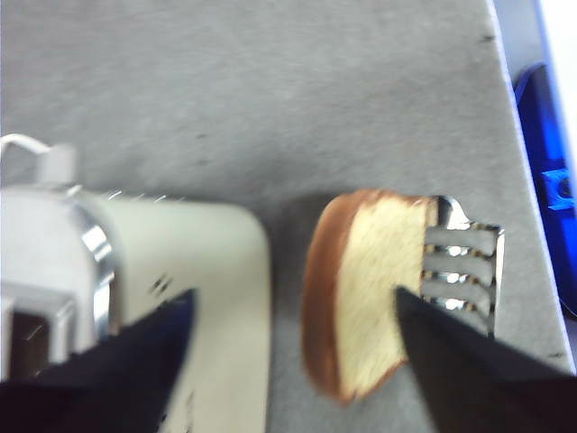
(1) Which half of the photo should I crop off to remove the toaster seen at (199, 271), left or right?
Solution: Left
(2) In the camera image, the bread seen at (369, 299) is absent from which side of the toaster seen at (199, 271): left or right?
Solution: Left
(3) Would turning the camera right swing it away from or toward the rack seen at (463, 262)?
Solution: Toward
